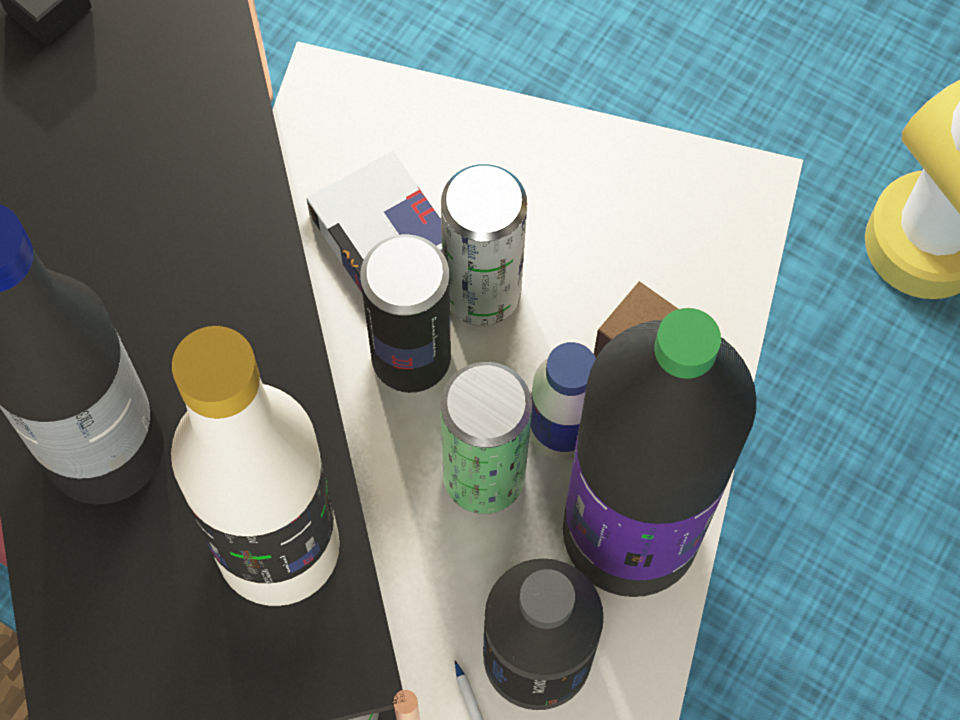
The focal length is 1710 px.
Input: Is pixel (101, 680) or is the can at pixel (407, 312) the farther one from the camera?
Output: can at pixel (407, 312)
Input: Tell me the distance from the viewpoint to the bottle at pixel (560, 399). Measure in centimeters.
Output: 103.6
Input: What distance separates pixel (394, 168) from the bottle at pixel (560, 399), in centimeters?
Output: 22.9
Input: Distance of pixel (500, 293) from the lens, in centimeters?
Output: 110.6
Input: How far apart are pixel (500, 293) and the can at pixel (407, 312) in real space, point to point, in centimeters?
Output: 11.1
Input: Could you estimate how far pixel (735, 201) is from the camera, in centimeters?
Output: 118.9
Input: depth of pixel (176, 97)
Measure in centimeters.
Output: 93.3
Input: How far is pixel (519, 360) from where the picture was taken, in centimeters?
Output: 114.2
